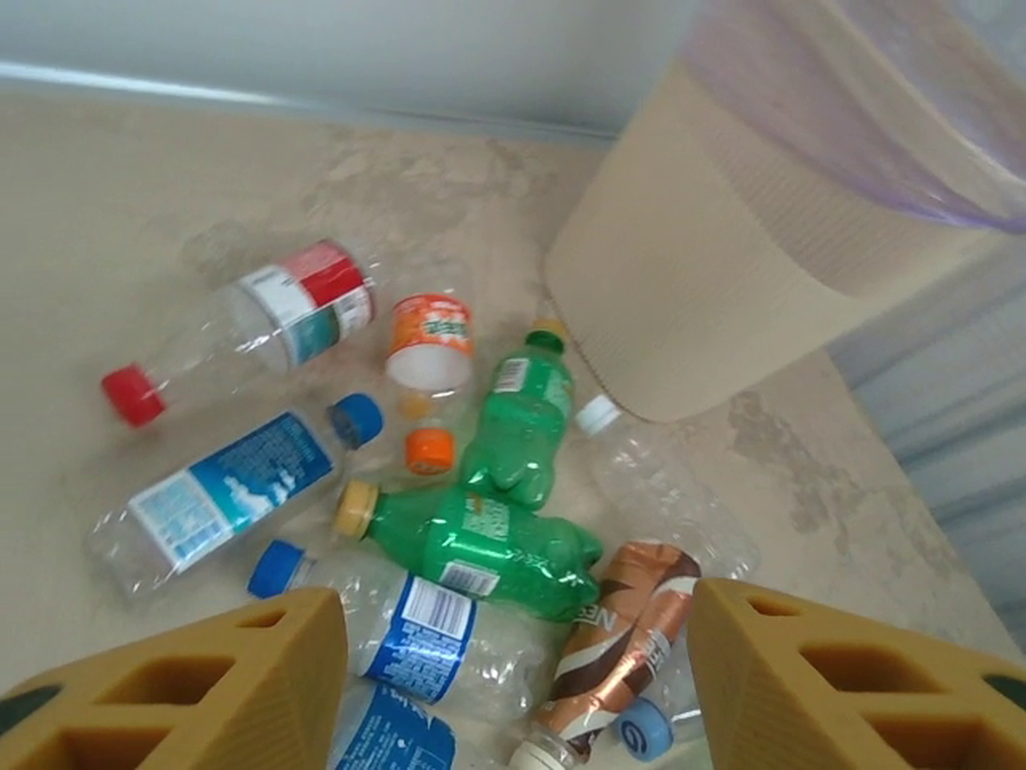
**Question:** If this image loads line by line from the bottom up, which of the blue label seen at 422,650 or the red cap seen at 130,392 appears on screen first?
**Answer:** the blue label

**Question:** Does the red cap seen at 130,392 come after or before the image centre in a left-to-right scan?
**Answer:** before

**Question:** To drag the tall beige slotted plastic bin seen at 710,257 toward the centre of the photo, which way should it be pulled, right or left?
**Answer:** left

**Question:** A tally swapped the sizes of the two items. Which item, the blue label seen at 422,650 or the red cap seen at 130,392, did it record as the small one?
**Answer:** the blue label

**Question:** Seen through the back of a slide of this image, which side holds the red cap seen at 130,392, right or left?
**Answer:** right

**Question:** Sorting the red cap seen at 130,392 and the blue label seen at 422,650 by pixel row counted from the top, largest first, which ends up first in the list: the red cap seen at 130,392 or the blue label seen at 422,650?
**Answer:** the blue label

